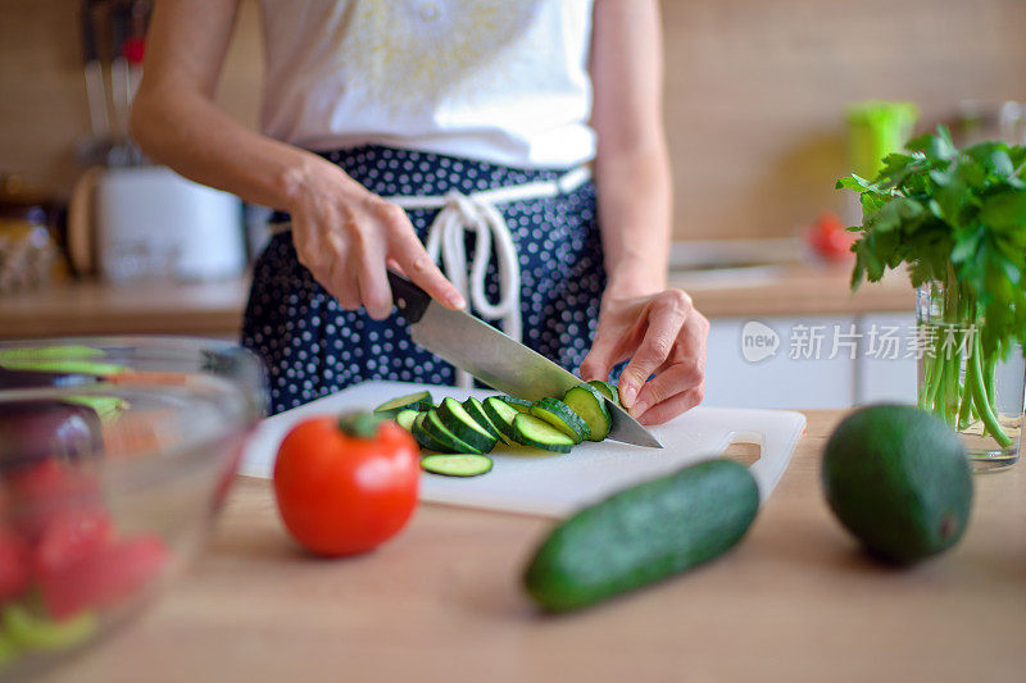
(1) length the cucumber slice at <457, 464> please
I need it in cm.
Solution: 4.3 centimetres
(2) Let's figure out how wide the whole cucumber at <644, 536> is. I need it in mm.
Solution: 46 millimetres
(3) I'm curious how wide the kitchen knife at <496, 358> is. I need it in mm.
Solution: 37 millimetres
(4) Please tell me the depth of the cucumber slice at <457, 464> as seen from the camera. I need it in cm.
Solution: 89.9 centimetres
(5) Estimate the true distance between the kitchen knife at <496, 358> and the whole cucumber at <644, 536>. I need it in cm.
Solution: 36.0 centimetres
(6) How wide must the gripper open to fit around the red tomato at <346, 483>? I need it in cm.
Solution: 7.9 centimetres
